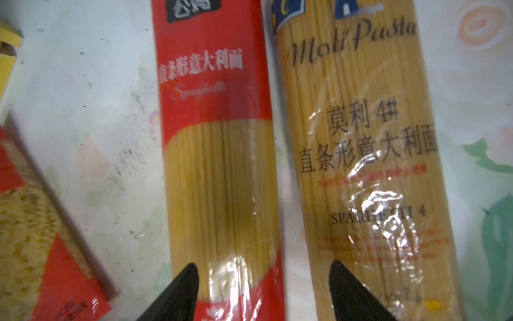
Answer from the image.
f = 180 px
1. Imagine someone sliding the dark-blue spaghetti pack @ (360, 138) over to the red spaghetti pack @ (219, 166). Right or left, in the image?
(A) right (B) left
(B) left
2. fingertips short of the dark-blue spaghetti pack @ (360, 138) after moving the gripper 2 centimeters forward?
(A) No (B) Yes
(B) Yes
